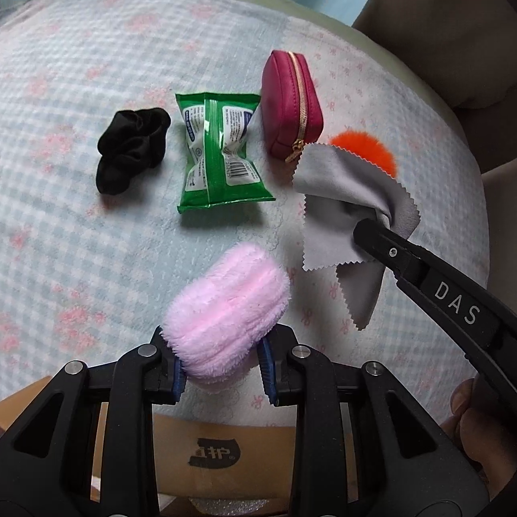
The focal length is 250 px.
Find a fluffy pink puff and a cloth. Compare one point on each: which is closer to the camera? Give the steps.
Fluffy pink puff: at (229, 306), depth: about 8.4 cm
Cloth: at (345, 206), depth: about 14.9 cm
Compare the depths: 8.4 < 14.9
Closer: fluffy pink puff
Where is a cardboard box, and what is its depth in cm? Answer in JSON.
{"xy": [213, 450], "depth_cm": 13.9}
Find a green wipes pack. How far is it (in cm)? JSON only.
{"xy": [219, 157], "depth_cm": 17.5}
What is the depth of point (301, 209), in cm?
22.2
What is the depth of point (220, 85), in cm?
22.9
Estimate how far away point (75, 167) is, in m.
0.191
